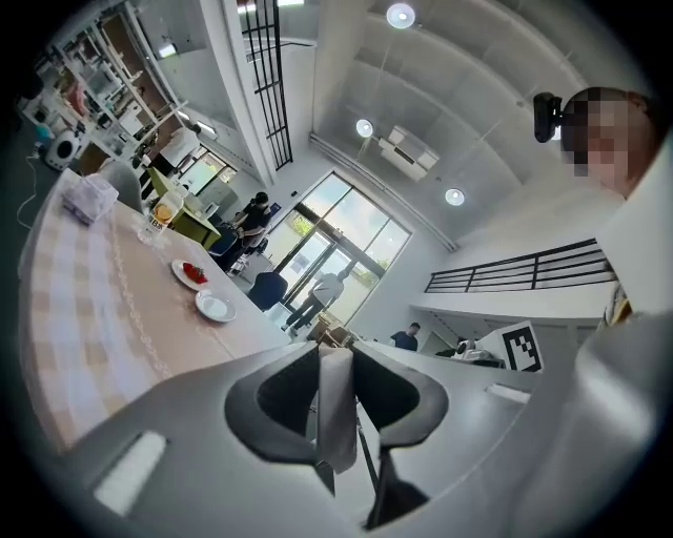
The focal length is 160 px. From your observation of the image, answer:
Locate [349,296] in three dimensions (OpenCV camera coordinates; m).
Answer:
(0.379, 0.893, 4.526)

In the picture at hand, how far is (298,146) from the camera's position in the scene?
433.1 cm

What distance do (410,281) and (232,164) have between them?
665.0cm

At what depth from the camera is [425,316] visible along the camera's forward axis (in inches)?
176.78

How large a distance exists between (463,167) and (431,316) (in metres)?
4.508

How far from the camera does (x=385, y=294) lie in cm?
446.9

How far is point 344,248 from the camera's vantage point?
4707 millimetres

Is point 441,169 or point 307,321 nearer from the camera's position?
point 307,321

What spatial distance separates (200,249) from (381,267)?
4611 mm

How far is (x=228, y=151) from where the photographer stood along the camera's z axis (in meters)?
3.726

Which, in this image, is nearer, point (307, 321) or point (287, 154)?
point (307, 321)

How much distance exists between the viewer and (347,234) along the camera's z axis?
4.781 meters

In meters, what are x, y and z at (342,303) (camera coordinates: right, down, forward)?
(0.164, 1.064, 4.462)

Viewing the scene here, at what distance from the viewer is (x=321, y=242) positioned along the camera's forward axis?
4658 millimetres

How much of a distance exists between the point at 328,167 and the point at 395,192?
2367mm

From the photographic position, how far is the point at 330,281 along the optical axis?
3.435 metres

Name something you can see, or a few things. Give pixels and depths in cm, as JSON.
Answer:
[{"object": "empty plate", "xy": [213, 307], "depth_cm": 36.3}, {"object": "strawberry", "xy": [192, 272], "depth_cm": 38.7}]

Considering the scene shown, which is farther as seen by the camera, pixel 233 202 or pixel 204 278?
pixel 233 202
